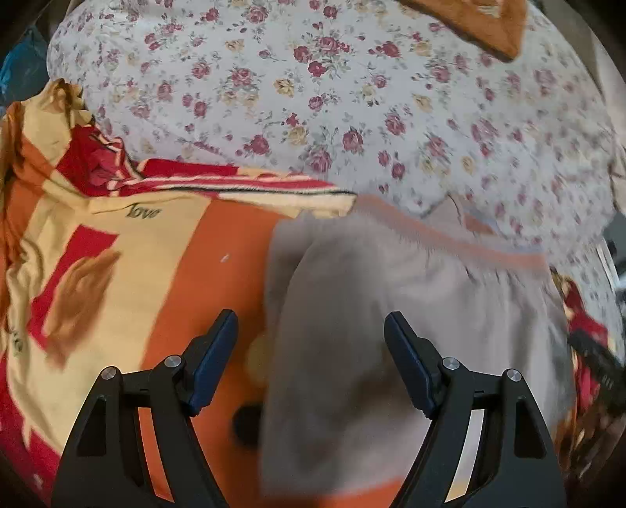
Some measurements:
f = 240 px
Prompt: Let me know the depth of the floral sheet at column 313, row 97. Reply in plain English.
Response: The range from the camera to the floral sheet at column 313, row 97 is 23.7cm.

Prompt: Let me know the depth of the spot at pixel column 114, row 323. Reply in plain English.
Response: The range from the camera to the spot at pixel column 114, row 323 is 13.8cm.

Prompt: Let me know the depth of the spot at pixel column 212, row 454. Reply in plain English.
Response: The range from the camera to the spot at pixel column 212, row 454 is 11.1cm.

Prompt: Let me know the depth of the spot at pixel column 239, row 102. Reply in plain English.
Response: The range from the camera to the spot at pixel column 239, row 102 is 23.7cm.

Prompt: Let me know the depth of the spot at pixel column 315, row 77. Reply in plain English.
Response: The range from the camera to the spot at pixel column 315, row 77 is 22.7cm.

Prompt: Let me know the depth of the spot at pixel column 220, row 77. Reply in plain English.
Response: The range from the camera to the spot at pixel column 220, row 77 is 22.2cm.

